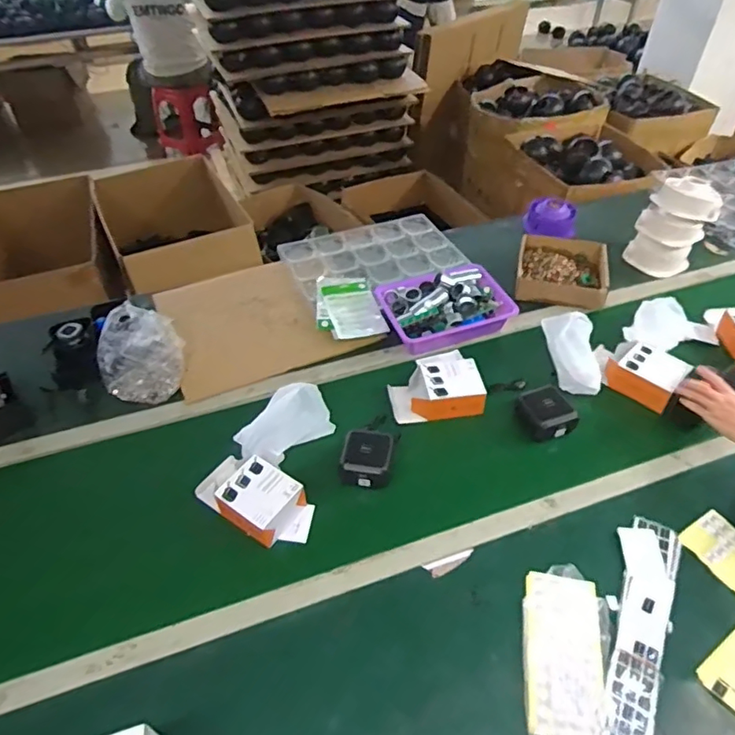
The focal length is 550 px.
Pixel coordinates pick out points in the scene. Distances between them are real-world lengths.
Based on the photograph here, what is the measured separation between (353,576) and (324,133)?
2.411m

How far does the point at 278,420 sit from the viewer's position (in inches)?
40.55

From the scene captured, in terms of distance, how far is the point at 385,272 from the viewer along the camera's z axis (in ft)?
4.663

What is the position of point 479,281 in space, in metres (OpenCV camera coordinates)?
(0.265, -0.203, 1.289)

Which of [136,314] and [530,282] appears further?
[530,282]

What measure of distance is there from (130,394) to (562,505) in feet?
2.812

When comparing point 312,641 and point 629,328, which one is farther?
point 629,328

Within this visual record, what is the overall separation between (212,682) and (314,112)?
2.473 meters

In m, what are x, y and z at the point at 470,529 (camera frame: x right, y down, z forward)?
(0.175, 0.273, 0.921)

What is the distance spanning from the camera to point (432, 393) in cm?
106.4

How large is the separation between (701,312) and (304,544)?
108.5 cm

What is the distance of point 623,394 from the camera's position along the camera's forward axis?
3.661ft

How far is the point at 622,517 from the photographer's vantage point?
0.914 metres

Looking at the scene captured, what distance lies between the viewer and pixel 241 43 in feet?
7.968

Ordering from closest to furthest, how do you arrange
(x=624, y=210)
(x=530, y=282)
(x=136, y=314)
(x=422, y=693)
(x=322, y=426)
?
(x=422, y=693) → (x=322, y=426) → (x=136, y=314) → (x=530, y=282) → (x=624, y=210)

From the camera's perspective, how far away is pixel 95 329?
3.856 ft

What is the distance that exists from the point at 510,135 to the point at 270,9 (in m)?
1.186

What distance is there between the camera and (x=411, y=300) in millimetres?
1268

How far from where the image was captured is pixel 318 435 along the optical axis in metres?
1.041

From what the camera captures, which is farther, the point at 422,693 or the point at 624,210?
the point at 624,210

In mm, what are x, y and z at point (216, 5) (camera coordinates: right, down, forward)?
(-652, -1561, 2352)

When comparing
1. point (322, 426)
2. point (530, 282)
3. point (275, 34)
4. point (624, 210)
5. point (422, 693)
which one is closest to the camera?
point (422, 693)

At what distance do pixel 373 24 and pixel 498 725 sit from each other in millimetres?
2704
